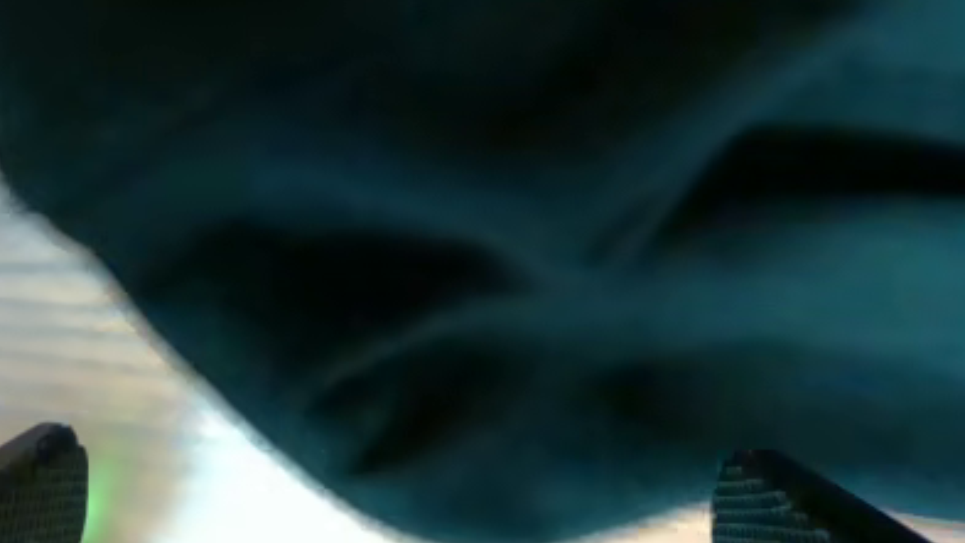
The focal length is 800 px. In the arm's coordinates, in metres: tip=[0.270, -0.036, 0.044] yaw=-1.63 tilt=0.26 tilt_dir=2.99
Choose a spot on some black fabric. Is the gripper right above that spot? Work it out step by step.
Black fabric: at (580, 94)
Going straight down, the gripper lands at: (409, 209)
Error right in the image ≈ 0.025 m
Error up in the image ≈ 0.021 m
Image right, in the arm's axes = (cos(yaw), sin(yaw)) = (cos(-1.63), sin(-1.63)) = (-0.059, -0.998)
Image up, in the arm's axes = (-sin(yaw), cos(yaw)) = (0.998, -0.059)
Move = error right · image right + error up · image up = 0.025 · (-0.059, -0.998) + 0.021 · (0.998, -0.059) = (0.019, -0.026) m
Goal = tip + move = (0.270, -0.036) + (0.019, -0.026) = (0.289, -0.062) m
Length of the move = √(0.019² + (-0.026)²) = 0.032 m
Lined up (within 0.02 m)? 0.032 ≥ 0.02, so no
